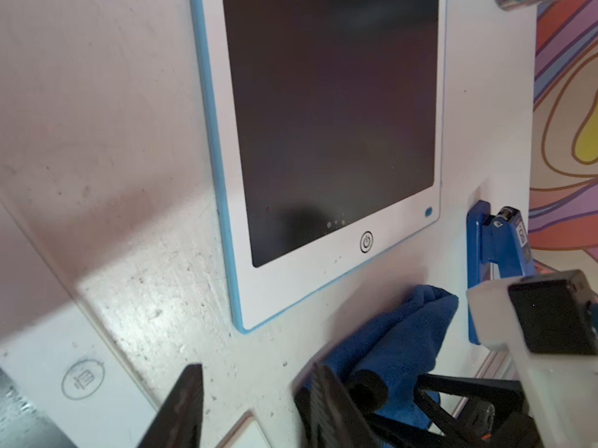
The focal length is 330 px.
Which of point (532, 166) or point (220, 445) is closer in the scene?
point (220, 445)

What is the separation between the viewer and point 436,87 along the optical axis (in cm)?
24.3

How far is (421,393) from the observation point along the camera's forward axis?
271 millimetres

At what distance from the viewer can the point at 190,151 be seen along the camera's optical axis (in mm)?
122

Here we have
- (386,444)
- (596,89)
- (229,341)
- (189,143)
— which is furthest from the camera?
(596,89)

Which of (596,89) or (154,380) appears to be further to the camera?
(596,89)

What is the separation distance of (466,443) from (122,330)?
7.22 inches

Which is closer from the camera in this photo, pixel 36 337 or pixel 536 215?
pixel 36 337

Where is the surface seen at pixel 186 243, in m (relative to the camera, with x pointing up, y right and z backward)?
(-0.007, -0.046, -0.130)

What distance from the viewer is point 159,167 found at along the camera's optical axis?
0.12 metres

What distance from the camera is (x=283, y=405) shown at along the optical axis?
195mm

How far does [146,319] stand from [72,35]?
9.6 cm

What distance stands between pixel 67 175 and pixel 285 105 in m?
0.09

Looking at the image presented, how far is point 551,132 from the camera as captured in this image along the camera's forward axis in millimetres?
461

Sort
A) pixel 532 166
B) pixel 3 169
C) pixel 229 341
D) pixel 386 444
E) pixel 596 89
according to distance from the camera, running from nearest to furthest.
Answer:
1. pixel 3 169
2. pixel 229 341
3. pixel 386 444
4. pixel 596 89
5. pixel 532 166

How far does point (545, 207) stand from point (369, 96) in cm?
42.5

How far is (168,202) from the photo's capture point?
0.395 feet

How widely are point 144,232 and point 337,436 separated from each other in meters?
0.09

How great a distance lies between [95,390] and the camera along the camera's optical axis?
0.12m

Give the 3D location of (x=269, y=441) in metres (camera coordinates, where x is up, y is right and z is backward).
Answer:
(-0.111, -0.018, -0.192)

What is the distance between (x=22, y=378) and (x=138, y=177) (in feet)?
0.23

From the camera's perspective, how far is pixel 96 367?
4.54 inches

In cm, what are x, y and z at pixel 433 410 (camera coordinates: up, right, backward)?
(-12.4, 9.3, -26.7)
